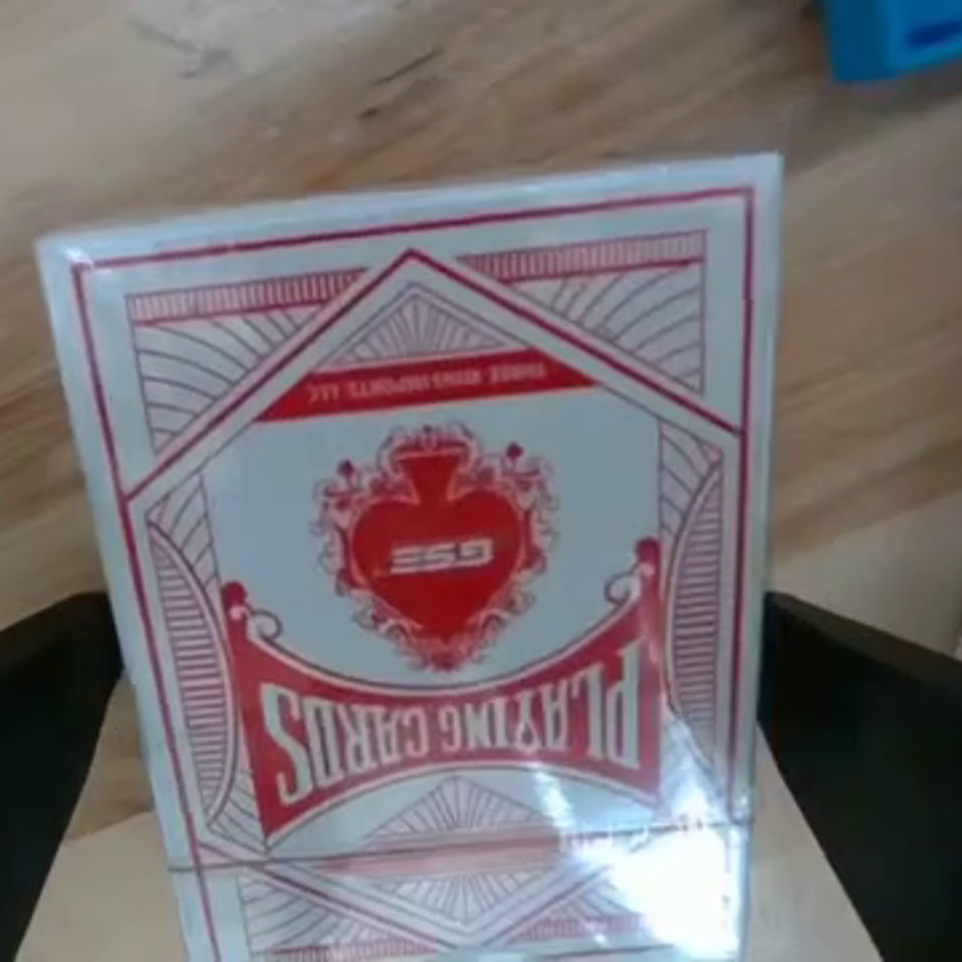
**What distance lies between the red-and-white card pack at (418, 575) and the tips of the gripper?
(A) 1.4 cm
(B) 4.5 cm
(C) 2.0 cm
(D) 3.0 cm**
D

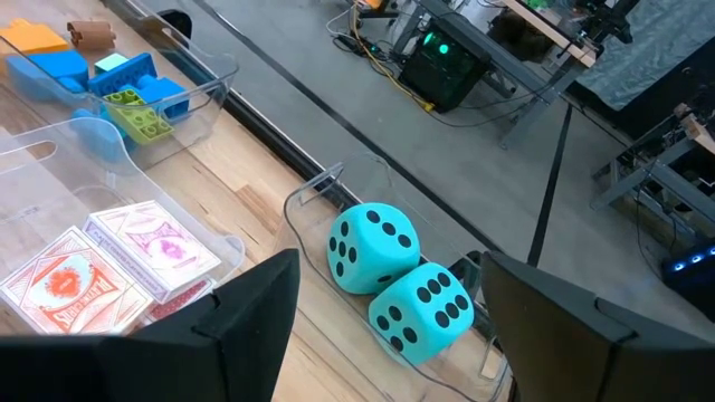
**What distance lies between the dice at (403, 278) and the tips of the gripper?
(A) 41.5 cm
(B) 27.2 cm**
B

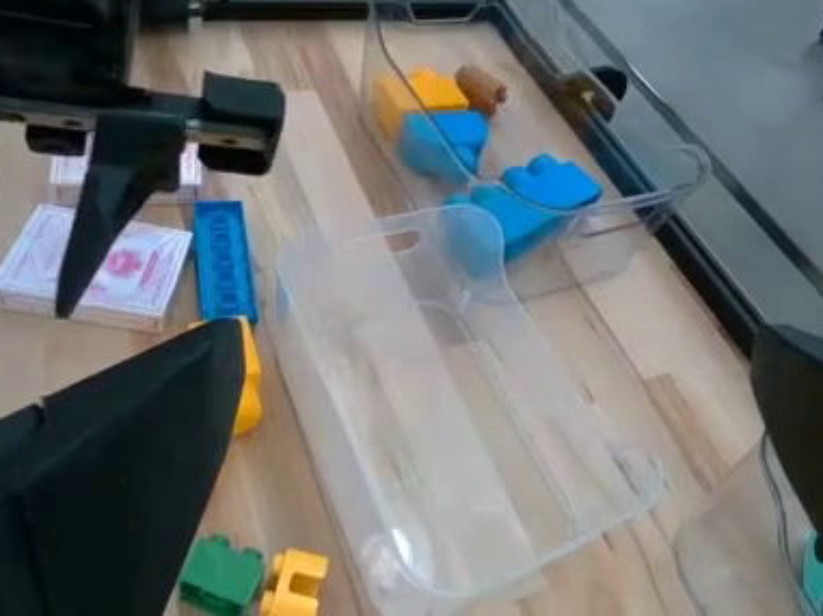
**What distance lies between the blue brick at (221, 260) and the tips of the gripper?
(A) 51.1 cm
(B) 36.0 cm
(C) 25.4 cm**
B

